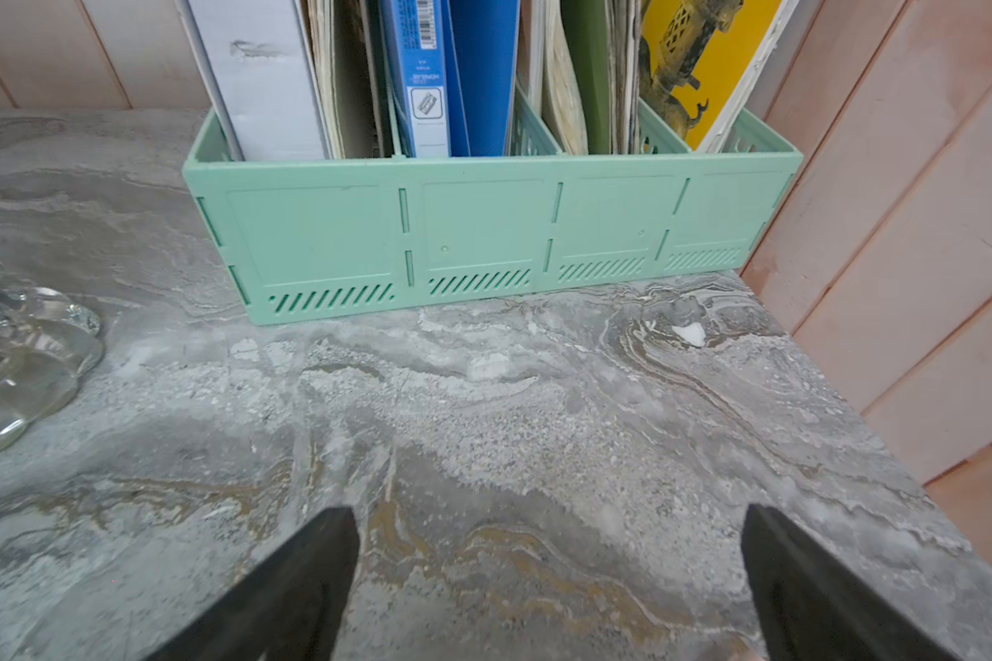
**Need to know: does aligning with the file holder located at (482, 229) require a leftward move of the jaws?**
yep

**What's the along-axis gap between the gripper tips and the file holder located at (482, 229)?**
About 152 mm.

